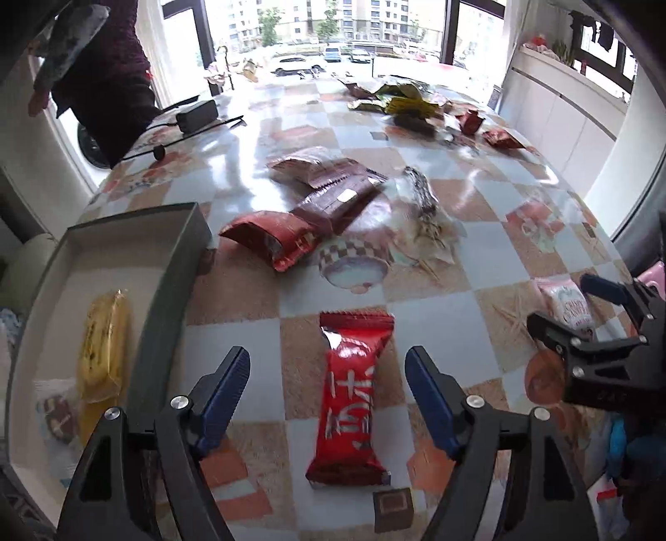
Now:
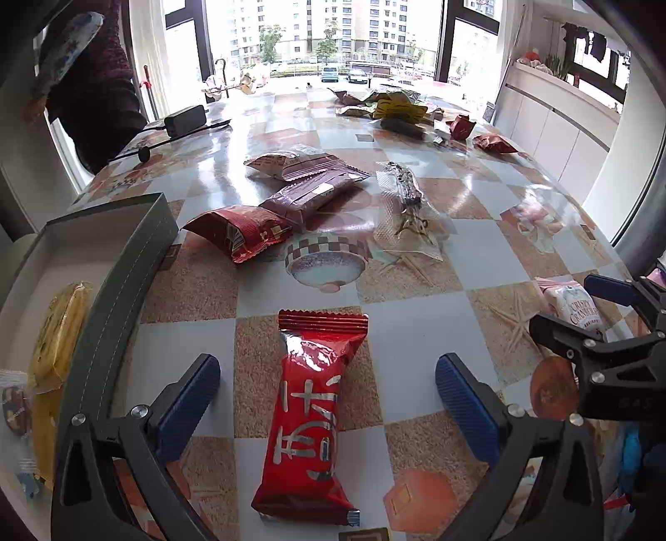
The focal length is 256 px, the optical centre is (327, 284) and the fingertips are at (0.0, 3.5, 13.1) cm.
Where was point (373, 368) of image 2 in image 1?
[397, 358]
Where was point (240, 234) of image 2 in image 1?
[279, 243]
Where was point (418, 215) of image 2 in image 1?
[433, 222]
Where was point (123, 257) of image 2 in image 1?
[169, 266]
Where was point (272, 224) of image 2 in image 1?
[305, 231]
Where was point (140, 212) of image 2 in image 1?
[177, 220]
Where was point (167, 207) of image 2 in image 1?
[200, 215]
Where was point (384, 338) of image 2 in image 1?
[405, 333]
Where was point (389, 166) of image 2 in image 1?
[406, 171]
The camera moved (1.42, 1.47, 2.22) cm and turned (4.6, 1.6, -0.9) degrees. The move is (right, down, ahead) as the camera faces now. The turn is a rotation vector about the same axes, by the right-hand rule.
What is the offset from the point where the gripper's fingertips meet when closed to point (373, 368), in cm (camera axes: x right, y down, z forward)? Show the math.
Same point in image 1: (397, 358)
Lens distortion: too large to triangulate
Depth by eye: about 11.2 cm
Right of the camera: about 2.1 cm
Down from the camera: about 3.9 cm
Offset = (right, down, depth) - fingertips = (2.1, 3.9, 11.2) - (0.0, 3.5, 13.1) = (2.1, 0.4, -1.9) cm
Between the fingers? maybe
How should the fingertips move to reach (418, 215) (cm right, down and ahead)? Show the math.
Same point in image 1: (433, 222)
Lens distortion: small
Without the rotation = (433, 222) rotated by (-4.6, -1.6, 0.9) degrees = (424, 246)
Parallax in y = 246 - 215 = 31 px
Pixels from centre = 246 - 284 = -38 px
Depth = (focal length * move down - pixels from centre * move ahead) / parallax = (256 * 1.47 - (-38) * 2.22) / 31 = (376.32 - (-84.36)) / 31 = 460.68 / 31 = 14.9 cm
Right of the camera: about 5.7 cm
Down from the camera: about -4.3 cm
Offset = (right, down, depth) - fingertips = (5.7, -4.3, 14.9) - (0.0, 3.5, 13.1) = (5.7, -7.8, 1.8) cm
Between the fingers? no
